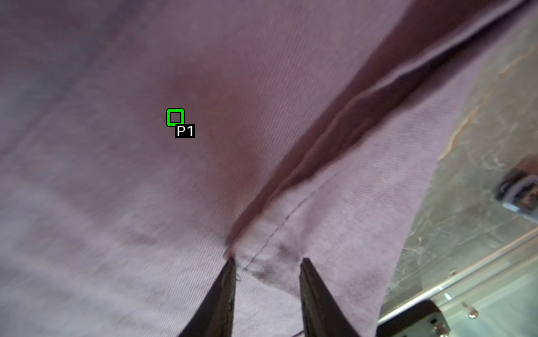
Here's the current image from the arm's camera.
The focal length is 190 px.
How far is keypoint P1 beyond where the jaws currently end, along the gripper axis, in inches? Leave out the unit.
0.3
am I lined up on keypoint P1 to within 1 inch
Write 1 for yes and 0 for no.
0
